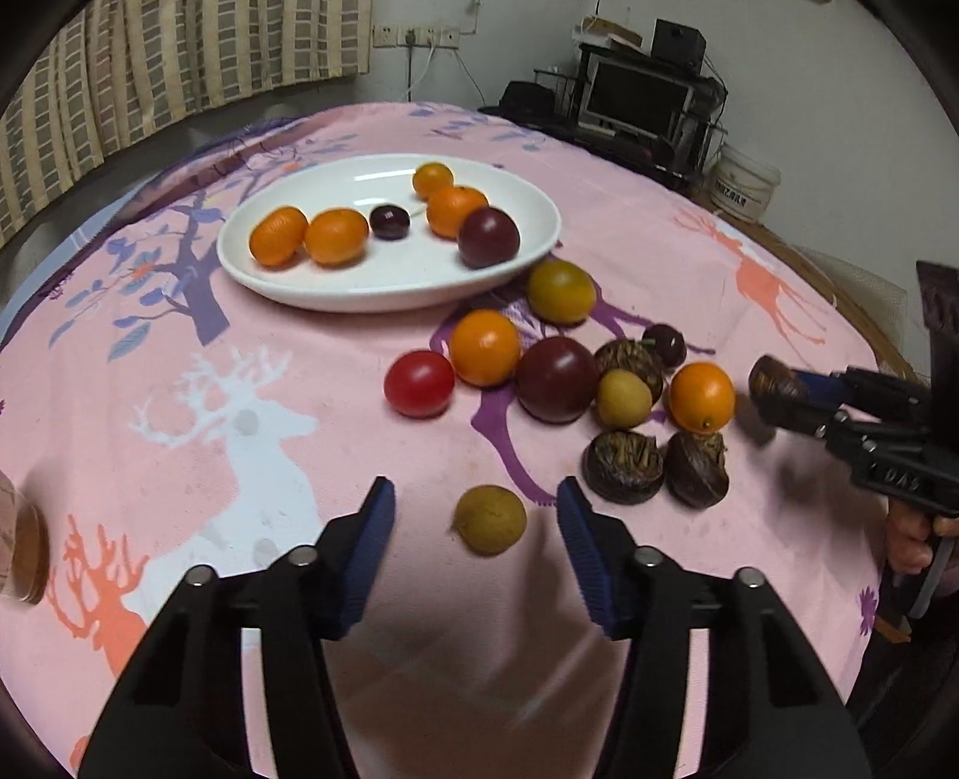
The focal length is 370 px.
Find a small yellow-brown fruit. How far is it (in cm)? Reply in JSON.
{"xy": [490, 518], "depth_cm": 11.9}
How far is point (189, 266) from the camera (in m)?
0.225
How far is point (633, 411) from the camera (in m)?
0.147
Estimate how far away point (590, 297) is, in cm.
20.2
